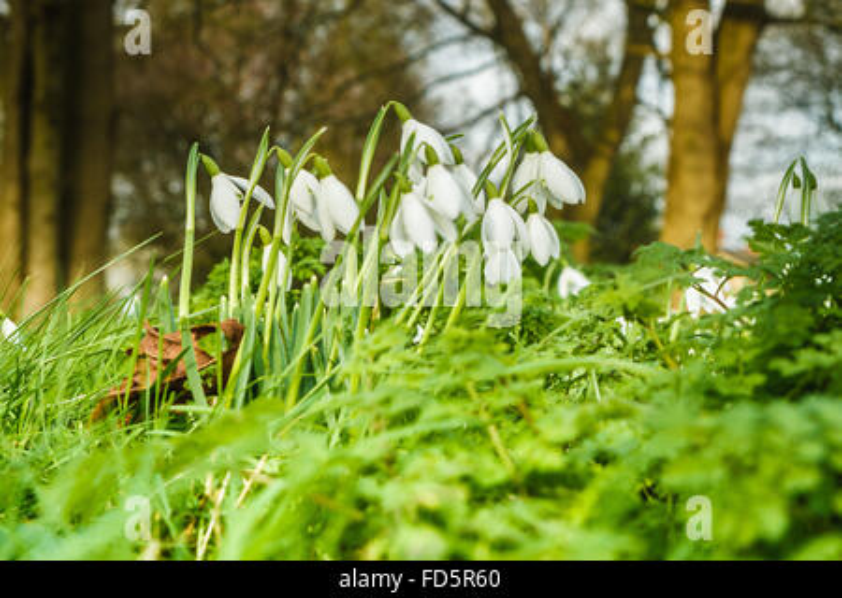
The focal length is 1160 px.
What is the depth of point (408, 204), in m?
0.398
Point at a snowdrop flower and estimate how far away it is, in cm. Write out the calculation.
Position in the image: (502, 242)
Edges: (502, 200), (502, 281)
Apparent size = 281 − 200 = 81 px
Physical size ≈ 2.9 cm
Depth = focal length × physical size / apparent size = 1160 × 2.9 / 81 = 41.5 cm
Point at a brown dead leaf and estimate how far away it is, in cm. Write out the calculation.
Position in the image: (163, 357)
Edges: (90, 415), (244, 329)
Apparent size = √((244 − 90)² + (415 − 329)²) = 176 px
Physical size ≈ 6.7 cm
Depth = focal length × physical size / apparent size = 1160 × 6.7 / 176 = 44.2 cm
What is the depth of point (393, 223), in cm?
41.4
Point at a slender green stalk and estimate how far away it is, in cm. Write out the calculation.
Position in the image: (242, 221)
Edges: (231, 309), (266, 128)
Apparent size = √((266 − 231)² + (309 − 128)²) = 184 px
Physical size ≈ 7.0 cm
Depth = focal length × physical size / apparent size = 1160 × 7.0 / 184 = 44.1 cm
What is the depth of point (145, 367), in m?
0.440
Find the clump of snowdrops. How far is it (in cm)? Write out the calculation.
Position in the image: (377, 242)
Edges: (182, 298), (579, 182)
Apparent size = √((579 − 182)² + (298 − 182)²) = 414 px
Physical size ≈ 15.6 cm
Depth = focal length × physical size / apparent size = 1160 × 15.6 / 414 = 43.7 cm
